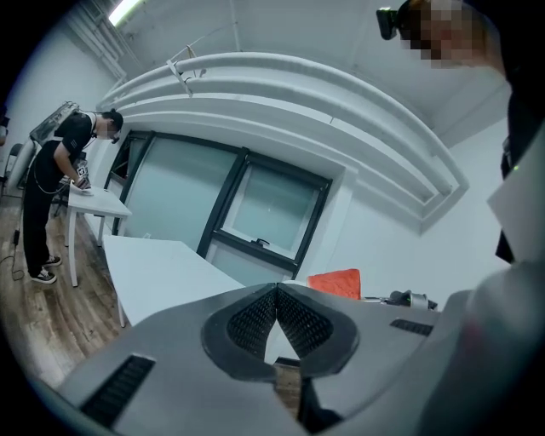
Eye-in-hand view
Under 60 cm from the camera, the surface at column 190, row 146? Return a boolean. False
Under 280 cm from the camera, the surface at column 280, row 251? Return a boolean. True
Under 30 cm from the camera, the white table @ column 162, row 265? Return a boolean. False
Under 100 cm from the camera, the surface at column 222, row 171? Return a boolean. False
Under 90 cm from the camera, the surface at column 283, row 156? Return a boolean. False
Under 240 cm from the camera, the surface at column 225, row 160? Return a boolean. True
